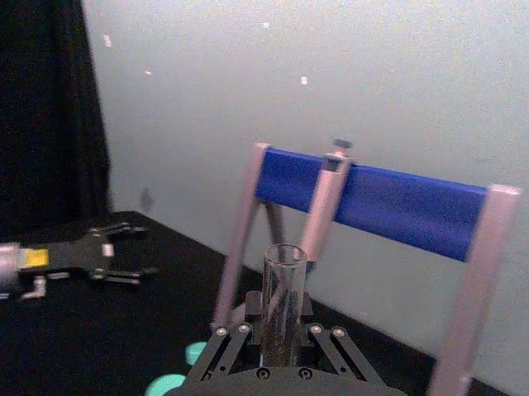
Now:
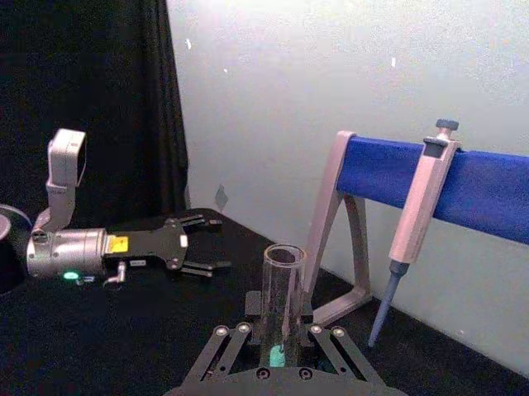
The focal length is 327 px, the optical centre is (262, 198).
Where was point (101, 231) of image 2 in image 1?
[15, 245]
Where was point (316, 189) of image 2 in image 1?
[239, 192]
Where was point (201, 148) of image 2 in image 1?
[123, 149]
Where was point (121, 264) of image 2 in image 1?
[40, 278]
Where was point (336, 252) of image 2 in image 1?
[259, 251]
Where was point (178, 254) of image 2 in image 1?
[103, 264]
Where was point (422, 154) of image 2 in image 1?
[322, 169]
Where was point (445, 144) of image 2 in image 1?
[342, 160]
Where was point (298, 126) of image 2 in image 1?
[222, 133]
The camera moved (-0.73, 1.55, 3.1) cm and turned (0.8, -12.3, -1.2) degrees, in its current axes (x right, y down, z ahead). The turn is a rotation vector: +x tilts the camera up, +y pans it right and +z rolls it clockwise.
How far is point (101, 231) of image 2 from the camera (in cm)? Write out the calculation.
In image 1: (15, 245)
Lens distortion: small
Corrected for the turn = (15, 245) rotated by (-0.8, 12.3, 1.2) degrees = (110, 240)
Shift in x = 110 - 101 = 9 px, too small to triangulate
Depth by eye ≈ 39.3 cm
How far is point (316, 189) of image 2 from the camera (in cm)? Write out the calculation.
In image 1: (239, 192)
Lens distortion: small
Corrected for the turn = (239, 192) rotated by (-0.8, 12.3, 1.2) degrees = (310, 197)
Shift in y = 197 - 189 = 8 px, too small to triangulate
Depth by eye ≈ 62.0 cm
